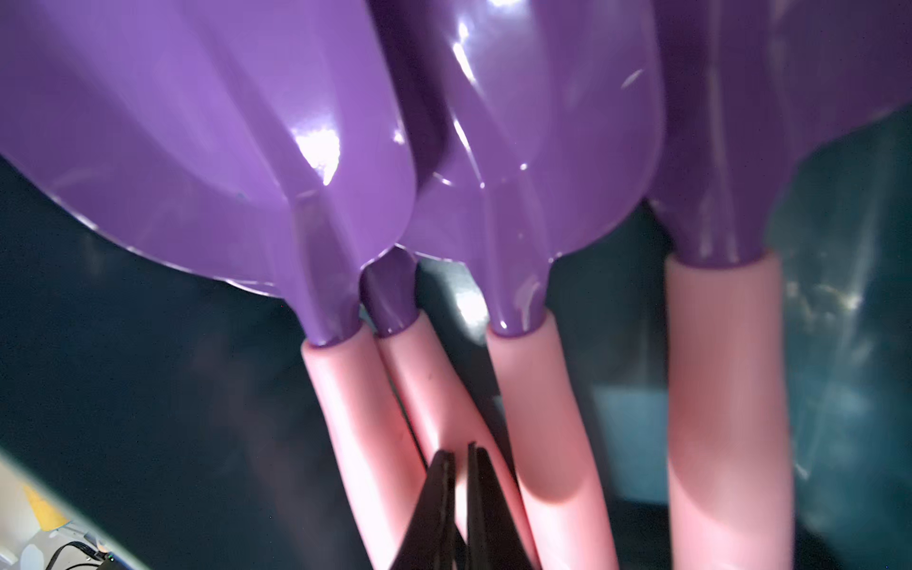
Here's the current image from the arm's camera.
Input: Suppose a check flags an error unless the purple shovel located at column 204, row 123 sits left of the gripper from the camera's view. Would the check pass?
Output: yes
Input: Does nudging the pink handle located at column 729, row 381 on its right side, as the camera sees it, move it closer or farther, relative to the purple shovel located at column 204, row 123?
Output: closer
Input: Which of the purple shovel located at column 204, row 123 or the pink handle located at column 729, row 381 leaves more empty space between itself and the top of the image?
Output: the pink handle
